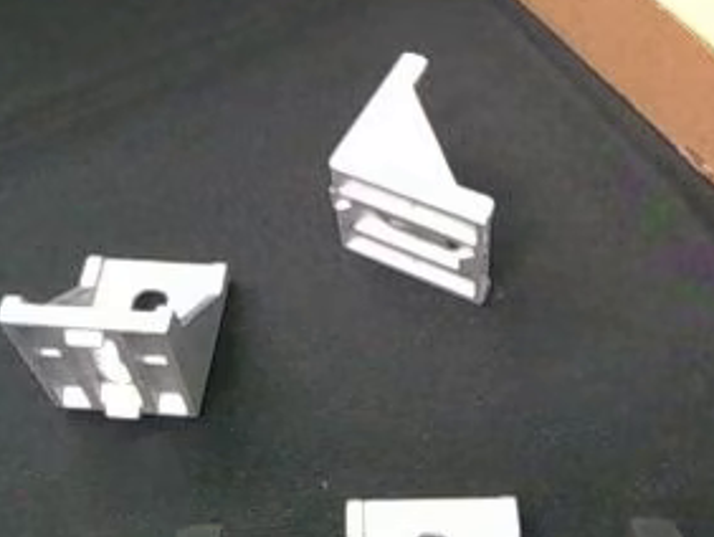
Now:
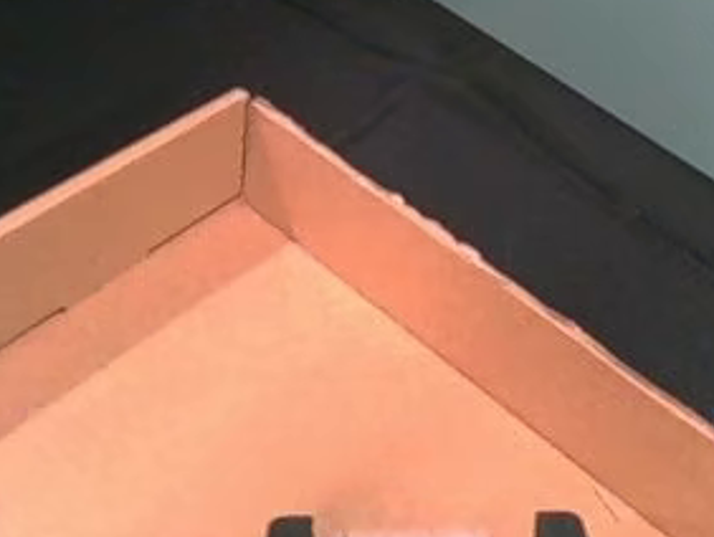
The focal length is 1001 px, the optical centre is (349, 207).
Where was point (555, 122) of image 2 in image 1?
out of view
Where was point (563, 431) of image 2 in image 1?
out of view
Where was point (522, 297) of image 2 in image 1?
out of view
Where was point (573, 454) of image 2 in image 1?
out of view
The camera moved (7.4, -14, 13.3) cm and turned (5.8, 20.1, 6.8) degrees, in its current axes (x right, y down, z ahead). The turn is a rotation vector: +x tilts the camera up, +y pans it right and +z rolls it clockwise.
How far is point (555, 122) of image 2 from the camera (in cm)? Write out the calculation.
Match in image 1: out of view, so can't triangulate
Depth by eye ≈ 35.3 cm
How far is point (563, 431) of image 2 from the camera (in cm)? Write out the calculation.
Match in image 1: out of view, so can't triangulate
Depth by eye ≈ 25.7 cm
